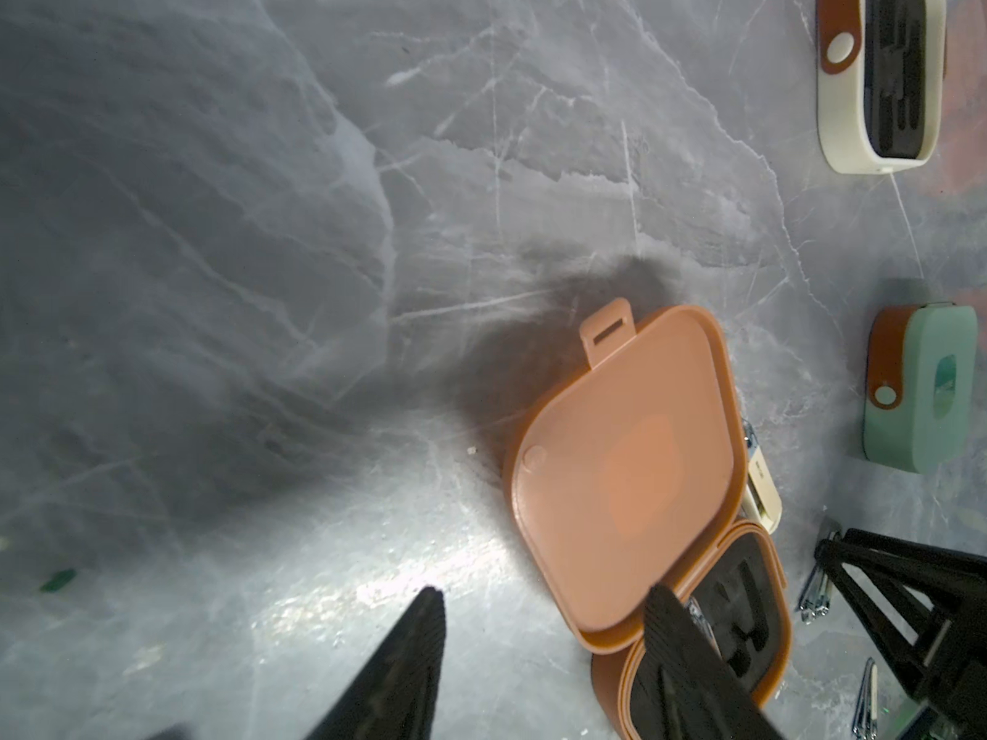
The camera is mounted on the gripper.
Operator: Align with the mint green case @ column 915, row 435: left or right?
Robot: That's right.
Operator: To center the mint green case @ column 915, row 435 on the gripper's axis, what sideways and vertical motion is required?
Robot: Move the gripper 24.1 cm right and 7.0 cm down.
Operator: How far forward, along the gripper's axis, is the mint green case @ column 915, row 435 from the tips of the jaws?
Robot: Estimated 16.3 cm.
